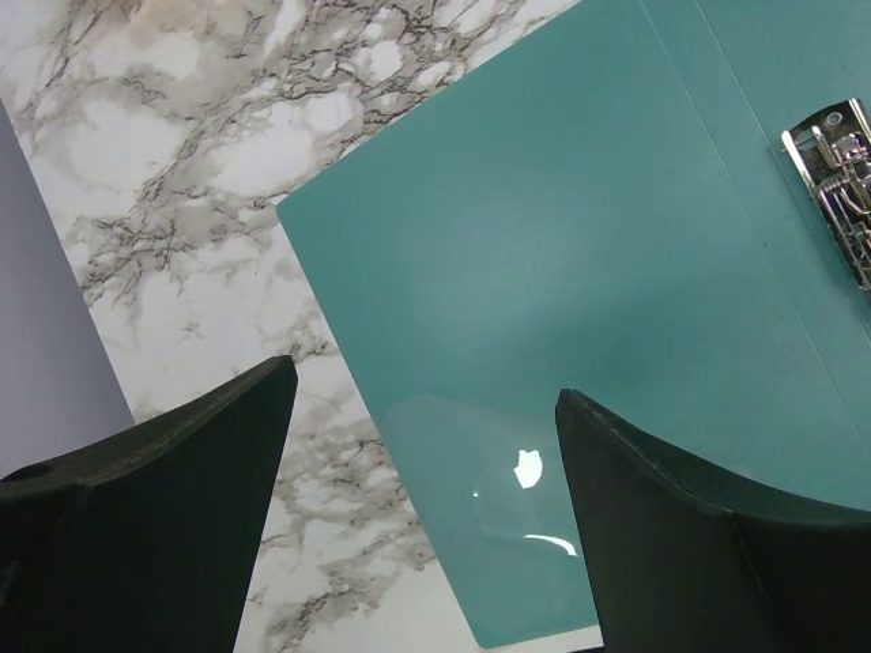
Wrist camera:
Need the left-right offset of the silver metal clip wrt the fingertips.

right: 18.3 cm

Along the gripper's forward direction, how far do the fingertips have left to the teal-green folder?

14.1 cm

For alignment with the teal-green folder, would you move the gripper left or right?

right

